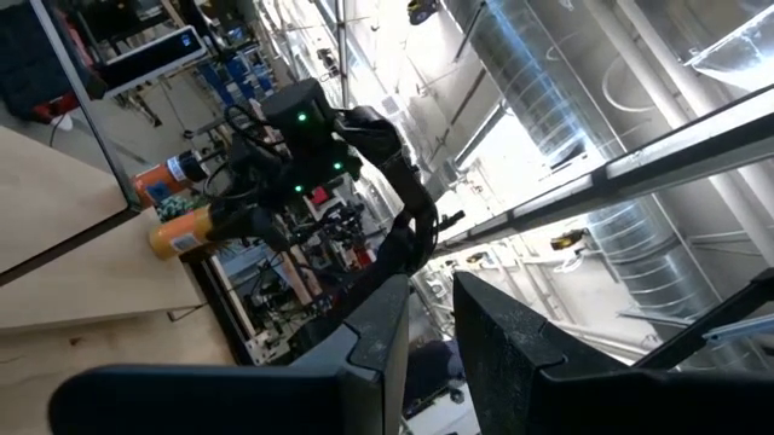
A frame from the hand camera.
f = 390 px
To grasp the wooden board at (x=44, y=355), the jaws have to slide left.
Along where the gripper points, the separation between its tips and the wooden board at (x=44, y=355) is seventeen centimetres.
Seen from the wrist camera, the wooden board at (x=44, y=355) sits off the gripper axis vertically, at sixteen centimetres down.
